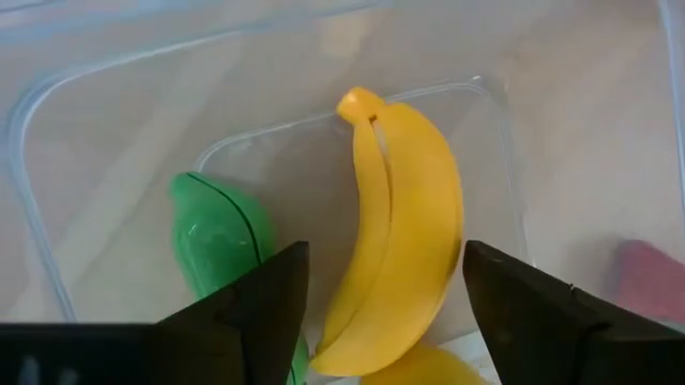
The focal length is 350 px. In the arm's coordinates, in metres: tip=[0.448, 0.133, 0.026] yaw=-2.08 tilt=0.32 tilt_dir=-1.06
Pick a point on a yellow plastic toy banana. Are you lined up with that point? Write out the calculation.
Yellow plastic toy banana: at (400, 225)
Spot straight below the gripper: (377, 256)
Error right in the image ≈ 0.004 m
Error up in the image ≈ 0.011 m
Image right, in the arm's axes = (cos(yaw), sin(yaw)) = (cos(-2.08), sin(-2.08)) = (-0.487, -0.873)
Image up, in the arm's axes = (-sin(yaw), cos(yaw)) = (0.873, -0.487)
Move = error right × image right + error up × image up = 0.004 × (-0.487, -0.873) + 0.011 × (0.873, -0.487) = (0.008, -0.009) m
Goal = tip + move = (0.448, 0.133) + (0.008, -0.009) = (0.456, 0.124) m
Length of the move = √(0.008² + (-0.009)²) = 0.012 m
Lined up (within 0.02 m)? 0.012 < 0.02, so yes
